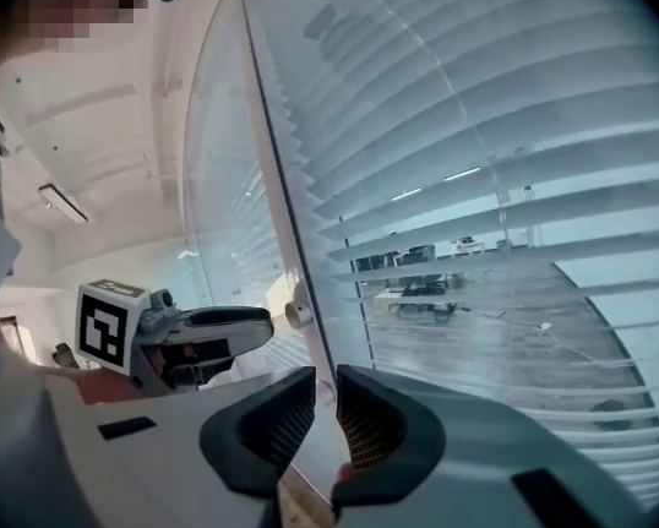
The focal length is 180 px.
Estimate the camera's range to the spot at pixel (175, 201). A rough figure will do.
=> 3379 mm
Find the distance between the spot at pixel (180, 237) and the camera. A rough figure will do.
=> 3366 mm
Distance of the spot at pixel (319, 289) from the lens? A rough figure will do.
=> 175 mm
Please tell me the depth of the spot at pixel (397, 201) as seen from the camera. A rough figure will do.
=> 114 mm
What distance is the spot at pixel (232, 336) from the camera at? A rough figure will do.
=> 156 mm
